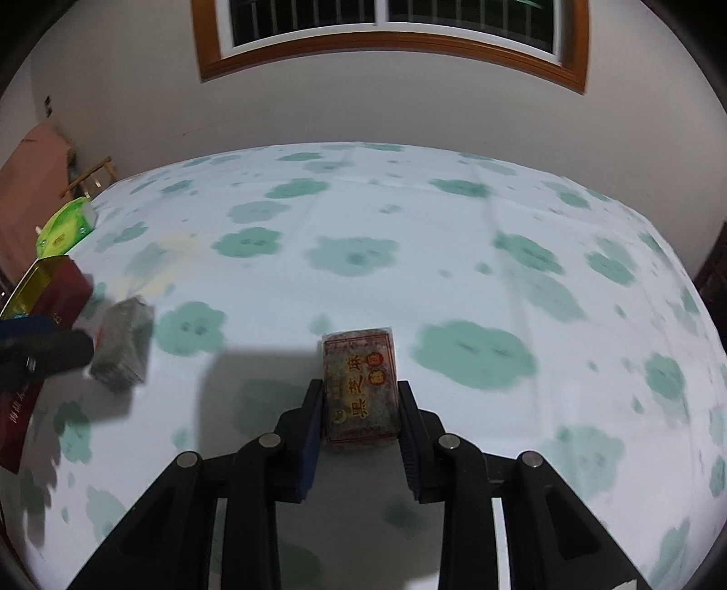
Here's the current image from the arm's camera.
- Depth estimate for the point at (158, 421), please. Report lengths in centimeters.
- 12 centimeters
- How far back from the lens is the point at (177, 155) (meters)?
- 1.04 meters
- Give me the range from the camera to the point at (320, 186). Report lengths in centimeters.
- 27 centimeters
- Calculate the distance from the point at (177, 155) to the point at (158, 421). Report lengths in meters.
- 1.50 meters
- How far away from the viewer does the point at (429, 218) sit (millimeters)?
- 226 millimeters
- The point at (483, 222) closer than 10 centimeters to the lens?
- no
